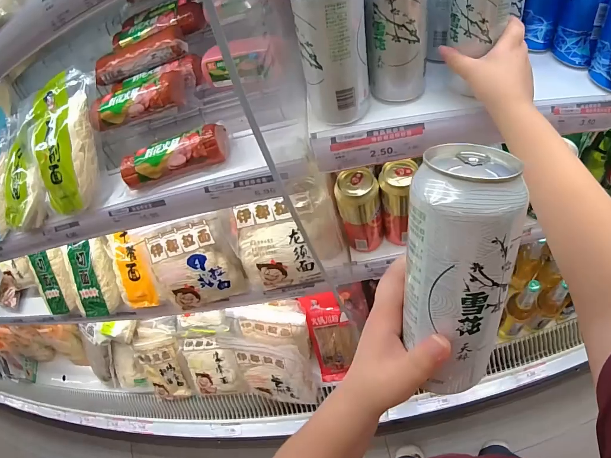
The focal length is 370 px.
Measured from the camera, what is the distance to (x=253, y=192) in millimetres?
426

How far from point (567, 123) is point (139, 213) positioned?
54.6cm

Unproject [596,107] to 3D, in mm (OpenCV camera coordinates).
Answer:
(343, -148, 321)

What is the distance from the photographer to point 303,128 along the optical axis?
1.276 ft

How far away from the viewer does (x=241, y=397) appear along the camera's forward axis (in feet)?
2.994

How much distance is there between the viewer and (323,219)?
1.837 ft

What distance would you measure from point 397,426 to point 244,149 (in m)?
0.920

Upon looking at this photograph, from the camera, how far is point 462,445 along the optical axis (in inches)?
41.28

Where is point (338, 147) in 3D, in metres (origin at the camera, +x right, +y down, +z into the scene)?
(0.034, -0.084, 0.376)

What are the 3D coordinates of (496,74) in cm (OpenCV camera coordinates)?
(17.1, -14.6, 28.5)

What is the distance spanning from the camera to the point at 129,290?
680mm

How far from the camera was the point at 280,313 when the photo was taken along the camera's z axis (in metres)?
0.825

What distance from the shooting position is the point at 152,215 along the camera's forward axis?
0.454 meters

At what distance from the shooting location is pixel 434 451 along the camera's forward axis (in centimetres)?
105.6
